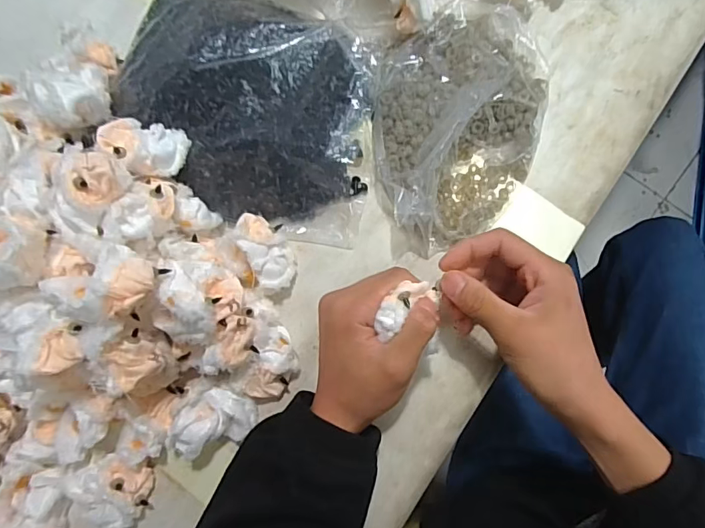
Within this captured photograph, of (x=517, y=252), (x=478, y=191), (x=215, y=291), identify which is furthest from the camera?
(x=478, y=191)

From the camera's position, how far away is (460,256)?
321mm

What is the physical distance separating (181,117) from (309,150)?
0.10 metres

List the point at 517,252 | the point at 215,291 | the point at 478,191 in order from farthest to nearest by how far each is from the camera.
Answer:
1. the point at 478,191
2. the point at 215,291
3. the point at 517,252

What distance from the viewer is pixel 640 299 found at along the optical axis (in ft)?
1.65

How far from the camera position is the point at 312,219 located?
0.41m

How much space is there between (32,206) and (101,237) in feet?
0.16

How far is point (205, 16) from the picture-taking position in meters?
0.41

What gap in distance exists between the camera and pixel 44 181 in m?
0.35

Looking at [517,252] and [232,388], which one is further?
[232,388]

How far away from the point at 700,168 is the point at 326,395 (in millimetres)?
1082

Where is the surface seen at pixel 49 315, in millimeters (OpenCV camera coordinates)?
(-194, 35, 337)

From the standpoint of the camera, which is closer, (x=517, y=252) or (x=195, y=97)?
(x=517, y=252)

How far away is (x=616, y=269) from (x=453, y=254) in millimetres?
341

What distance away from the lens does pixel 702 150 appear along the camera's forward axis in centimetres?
99.8

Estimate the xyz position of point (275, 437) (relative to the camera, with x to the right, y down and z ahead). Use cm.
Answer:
(-5.2, 12.1, 33.7)

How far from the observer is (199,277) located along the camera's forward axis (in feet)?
1.13

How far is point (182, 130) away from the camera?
395 mm

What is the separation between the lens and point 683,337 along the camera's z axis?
1.500ft

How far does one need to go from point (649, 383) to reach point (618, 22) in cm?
34.8

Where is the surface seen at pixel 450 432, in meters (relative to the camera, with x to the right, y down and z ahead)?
(0.076, 0.130, 0.356)

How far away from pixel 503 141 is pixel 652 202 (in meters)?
0.85

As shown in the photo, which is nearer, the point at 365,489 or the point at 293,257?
the point at 365,489
